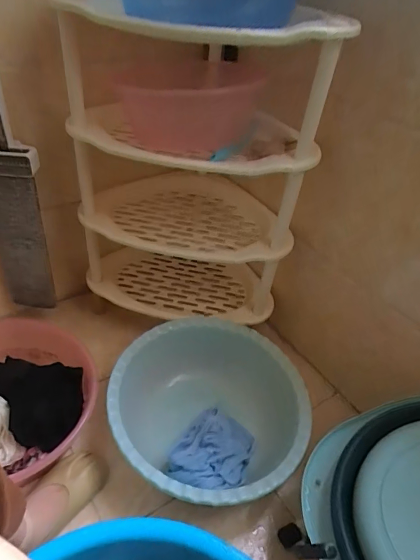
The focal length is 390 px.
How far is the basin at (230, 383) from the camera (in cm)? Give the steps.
Edges: (106, 412), (311, 412)
Real size ≈ 41.1 cm
Apparent size = 311 - 106 = 205 px
Depth = focal length · real size / apparent size = 390 · 41.1 / 205 = 78.2 cm
